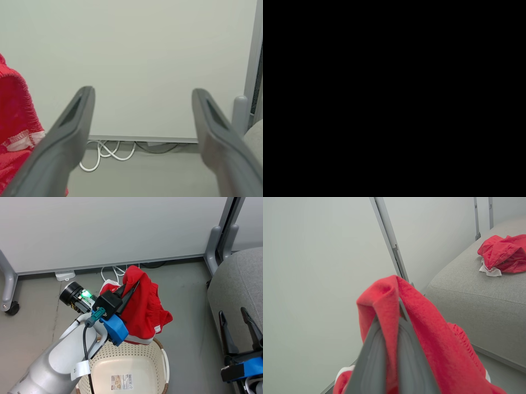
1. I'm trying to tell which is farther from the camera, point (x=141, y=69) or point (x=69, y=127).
Point (x=141, y=69).
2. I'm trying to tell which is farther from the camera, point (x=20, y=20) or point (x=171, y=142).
Point (x=171, y=142).
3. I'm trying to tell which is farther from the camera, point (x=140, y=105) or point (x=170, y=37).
Point (x=140, y=105).
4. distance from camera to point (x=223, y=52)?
0.671 metres.
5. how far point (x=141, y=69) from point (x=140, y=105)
0.122 metres.
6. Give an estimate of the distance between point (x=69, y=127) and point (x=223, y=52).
0.662 metres.
